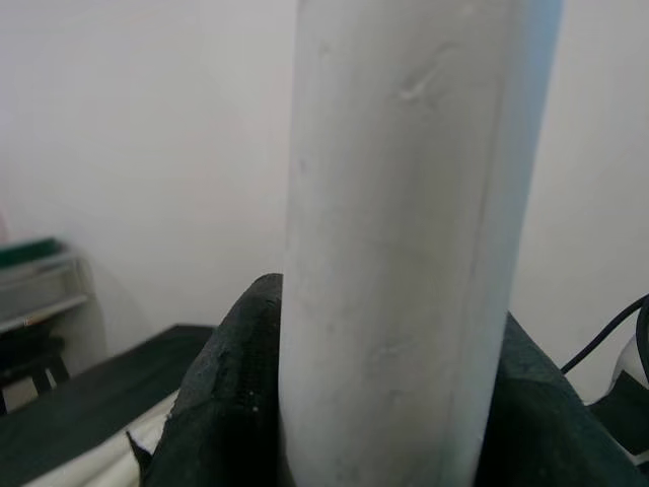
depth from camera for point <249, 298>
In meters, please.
0.078 meters
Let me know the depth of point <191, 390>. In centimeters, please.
6.2 centimeters
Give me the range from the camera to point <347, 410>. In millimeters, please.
57 millimeters
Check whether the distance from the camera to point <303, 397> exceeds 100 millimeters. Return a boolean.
false
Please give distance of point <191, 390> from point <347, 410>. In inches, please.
0.9 inches
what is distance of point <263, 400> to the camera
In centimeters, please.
6.0 centimeters
